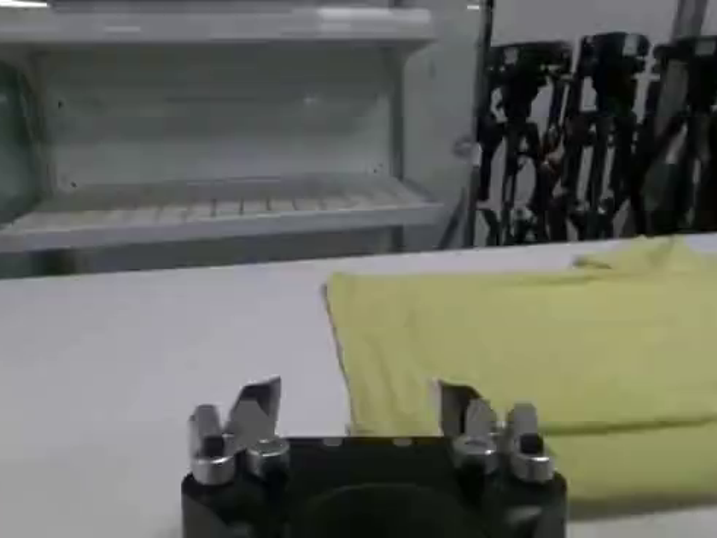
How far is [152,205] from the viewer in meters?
1.042

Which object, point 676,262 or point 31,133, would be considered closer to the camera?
point 676,262

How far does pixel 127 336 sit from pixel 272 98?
3.215 ft

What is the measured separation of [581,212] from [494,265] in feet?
2.867

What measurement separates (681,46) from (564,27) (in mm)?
363

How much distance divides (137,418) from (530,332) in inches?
11.67

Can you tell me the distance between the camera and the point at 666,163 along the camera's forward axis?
56.64 inches

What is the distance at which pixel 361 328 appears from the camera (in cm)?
39.6

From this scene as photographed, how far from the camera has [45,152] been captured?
3.731 feet

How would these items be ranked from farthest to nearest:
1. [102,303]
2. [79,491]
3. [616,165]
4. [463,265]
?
[616,165] → [463,265] → [102,303] → [79,491]

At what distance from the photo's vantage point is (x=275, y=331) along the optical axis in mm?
393

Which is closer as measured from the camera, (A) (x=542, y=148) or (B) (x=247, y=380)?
(B) (x=247, y=380)

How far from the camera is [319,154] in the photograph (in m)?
1.306

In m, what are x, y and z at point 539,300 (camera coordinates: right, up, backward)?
(0.165, -0.029, -0.451)

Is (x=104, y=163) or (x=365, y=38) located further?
(x=104, y=163)

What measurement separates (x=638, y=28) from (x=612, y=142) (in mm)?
619

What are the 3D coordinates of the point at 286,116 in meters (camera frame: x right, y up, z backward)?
(-0.188, 0.397, -1.251)

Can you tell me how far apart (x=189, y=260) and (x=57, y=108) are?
48.2 cm

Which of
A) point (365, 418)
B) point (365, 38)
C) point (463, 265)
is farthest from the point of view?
point (365, 38)

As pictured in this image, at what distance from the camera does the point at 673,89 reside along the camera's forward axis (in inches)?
54.80

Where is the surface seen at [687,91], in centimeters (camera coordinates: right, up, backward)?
(85.8, 46.5, -131.6)

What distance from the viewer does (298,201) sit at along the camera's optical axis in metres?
1.093

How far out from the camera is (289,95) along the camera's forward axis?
4.055ft
